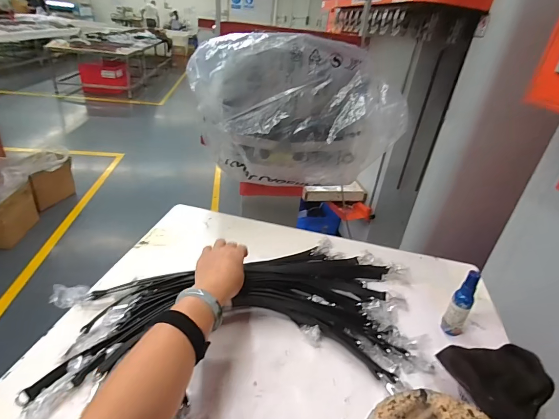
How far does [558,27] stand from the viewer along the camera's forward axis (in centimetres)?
71.4

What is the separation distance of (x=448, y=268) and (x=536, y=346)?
0.422 metres

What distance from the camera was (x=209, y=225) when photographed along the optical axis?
788 millimetres

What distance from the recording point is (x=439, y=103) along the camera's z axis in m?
1.458

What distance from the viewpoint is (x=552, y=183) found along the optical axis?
0.877 metres

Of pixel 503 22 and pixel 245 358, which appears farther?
pixel 503 22

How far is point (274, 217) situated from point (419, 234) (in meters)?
0.748

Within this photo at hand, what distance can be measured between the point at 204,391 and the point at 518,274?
924 mm

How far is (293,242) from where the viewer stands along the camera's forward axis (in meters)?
0.757

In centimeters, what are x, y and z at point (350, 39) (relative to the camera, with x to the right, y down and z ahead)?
(16.6, -39.6, 77.3)

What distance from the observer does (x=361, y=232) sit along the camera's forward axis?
2.014 metres

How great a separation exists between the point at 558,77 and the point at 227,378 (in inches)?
34.86

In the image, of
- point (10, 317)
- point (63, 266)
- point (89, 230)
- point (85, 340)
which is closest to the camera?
point (85, 340)

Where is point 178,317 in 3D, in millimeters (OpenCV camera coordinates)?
(-117, 124, 382)

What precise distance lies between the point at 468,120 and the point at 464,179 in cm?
22.2

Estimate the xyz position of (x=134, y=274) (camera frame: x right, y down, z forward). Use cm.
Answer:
(-27.5, 12.4, 62.9)

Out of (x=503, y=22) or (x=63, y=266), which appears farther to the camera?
(x=63, y=266)

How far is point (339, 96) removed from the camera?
717 mm

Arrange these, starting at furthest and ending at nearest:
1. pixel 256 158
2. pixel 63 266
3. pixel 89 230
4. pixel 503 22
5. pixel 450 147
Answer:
pixel 89 230, pixel 63 266, pixel 450 147, pixel 503 22, pixel 256 158

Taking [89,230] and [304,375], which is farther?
[89,230]

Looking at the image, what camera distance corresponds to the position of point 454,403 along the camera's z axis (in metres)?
0.422

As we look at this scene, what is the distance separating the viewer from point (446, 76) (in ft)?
4.568

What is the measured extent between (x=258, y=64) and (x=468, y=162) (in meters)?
0.951
